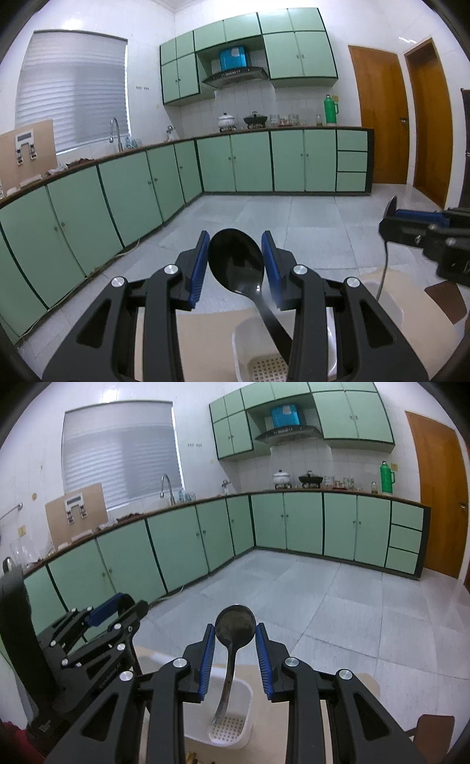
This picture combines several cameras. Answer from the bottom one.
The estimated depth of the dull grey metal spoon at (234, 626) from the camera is 11.9cm.
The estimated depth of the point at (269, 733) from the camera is 18.4cm.
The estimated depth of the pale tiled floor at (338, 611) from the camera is 108.0cm.
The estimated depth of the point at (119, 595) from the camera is 16.7cm.
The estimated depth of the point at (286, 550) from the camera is 213.0cm.
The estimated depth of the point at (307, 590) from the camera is 137.4cm.
